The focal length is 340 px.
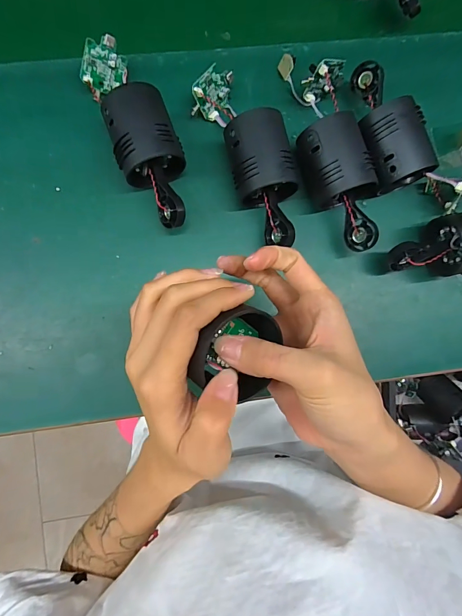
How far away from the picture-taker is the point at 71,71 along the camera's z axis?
12.80 inches

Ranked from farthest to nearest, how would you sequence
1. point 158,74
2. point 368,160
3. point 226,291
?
point 158,74, point 368,160, point 226,291

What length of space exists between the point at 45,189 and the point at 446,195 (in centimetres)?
38.5

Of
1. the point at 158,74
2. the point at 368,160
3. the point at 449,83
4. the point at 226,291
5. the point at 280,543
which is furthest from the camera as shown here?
the point at 449,83

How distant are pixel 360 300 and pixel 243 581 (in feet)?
0.810

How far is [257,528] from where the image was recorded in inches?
8.76

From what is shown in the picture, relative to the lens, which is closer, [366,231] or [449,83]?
[366,231]

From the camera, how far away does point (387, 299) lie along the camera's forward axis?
1.117ft

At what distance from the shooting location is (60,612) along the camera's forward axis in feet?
0.788

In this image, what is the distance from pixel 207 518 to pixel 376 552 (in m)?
0.109

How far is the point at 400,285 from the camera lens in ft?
1.122

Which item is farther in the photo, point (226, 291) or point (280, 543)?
point (280, 543)

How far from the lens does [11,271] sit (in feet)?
1.037

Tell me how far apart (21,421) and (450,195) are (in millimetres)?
453

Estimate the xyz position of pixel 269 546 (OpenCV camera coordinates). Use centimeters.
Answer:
(2.3, 14.7, 21.1)

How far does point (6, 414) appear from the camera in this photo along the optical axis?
0.307m

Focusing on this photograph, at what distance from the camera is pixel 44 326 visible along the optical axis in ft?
1.028

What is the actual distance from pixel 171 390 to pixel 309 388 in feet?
0.226

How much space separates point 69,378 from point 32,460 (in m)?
0.910

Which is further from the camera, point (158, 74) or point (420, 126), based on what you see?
point (158, 74)

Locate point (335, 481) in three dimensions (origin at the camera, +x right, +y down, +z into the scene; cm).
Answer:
(7.3, 12.1, 24.0)

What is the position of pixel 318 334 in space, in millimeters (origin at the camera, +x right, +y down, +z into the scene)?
(49, 15, 193)

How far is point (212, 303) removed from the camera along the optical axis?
0.174 meters
